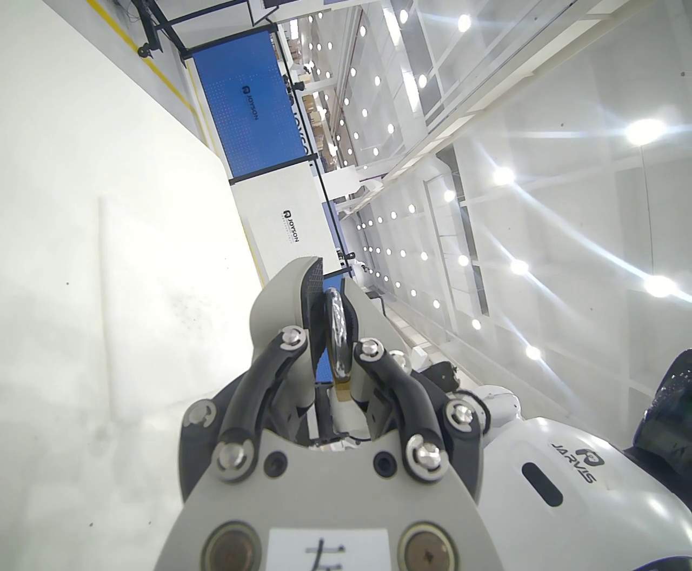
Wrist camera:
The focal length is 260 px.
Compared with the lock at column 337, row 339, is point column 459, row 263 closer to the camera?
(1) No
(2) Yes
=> 1
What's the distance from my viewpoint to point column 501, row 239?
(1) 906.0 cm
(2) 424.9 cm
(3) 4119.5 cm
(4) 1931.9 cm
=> 2
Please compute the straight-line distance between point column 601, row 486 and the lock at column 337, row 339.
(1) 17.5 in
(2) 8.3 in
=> 1
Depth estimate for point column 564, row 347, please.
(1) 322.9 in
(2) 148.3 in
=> 2
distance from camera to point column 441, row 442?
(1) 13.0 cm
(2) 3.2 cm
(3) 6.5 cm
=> 3
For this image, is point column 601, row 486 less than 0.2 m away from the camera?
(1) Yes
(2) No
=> 2
